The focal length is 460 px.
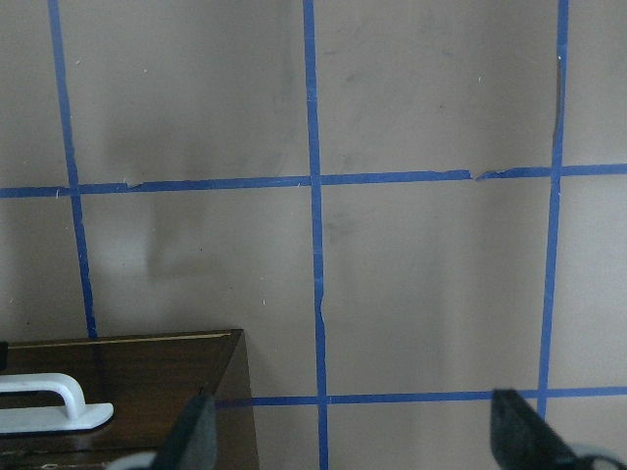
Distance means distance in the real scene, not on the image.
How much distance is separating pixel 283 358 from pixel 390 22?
0.354m

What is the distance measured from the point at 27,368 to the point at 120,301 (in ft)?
0.332

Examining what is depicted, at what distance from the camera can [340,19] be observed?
0.426m

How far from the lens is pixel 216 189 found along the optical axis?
18.01 inches

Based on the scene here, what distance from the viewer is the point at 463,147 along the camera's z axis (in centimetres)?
44.6

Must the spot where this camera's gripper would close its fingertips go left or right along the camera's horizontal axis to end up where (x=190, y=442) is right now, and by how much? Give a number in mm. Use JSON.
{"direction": "left", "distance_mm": 45}

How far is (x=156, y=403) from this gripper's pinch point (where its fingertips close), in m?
0.244

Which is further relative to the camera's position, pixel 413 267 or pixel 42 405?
pixel 413 267

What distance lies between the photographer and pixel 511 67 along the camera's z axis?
431 millimetres

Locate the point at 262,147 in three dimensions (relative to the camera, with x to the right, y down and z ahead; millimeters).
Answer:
(-52, -88, 449)

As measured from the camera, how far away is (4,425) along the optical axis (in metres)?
0.326

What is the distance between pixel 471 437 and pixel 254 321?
0.893 feet

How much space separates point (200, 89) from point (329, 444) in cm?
40.0

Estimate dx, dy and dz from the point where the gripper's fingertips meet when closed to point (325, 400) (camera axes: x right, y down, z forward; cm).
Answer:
(0.0, 12.2, 33.6)

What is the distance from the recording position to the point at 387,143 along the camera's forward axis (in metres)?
0.446

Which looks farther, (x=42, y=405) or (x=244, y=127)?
(x=244, y=127)

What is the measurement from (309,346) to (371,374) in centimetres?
7.5

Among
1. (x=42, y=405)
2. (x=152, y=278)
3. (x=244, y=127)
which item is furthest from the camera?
(x=152, y=278)

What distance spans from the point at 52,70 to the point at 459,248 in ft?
1.439

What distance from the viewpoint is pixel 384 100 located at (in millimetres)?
439

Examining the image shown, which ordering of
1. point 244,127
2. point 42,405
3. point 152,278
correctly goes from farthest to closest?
point 152,278, point 244,127, point 42,405

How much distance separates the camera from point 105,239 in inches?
18.46

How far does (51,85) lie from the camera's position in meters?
0.442

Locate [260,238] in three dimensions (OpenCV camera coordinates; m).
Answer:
(-0.056, 0.002, 0.466)

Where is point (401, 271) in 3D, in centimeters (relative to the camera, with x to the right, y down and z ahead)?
(8.9, 3.6, 46.9)

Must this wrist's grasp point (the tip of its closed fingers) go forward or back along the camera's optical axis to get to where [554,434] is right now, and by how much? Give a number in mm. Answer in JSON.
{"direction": "back", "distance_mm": 44}
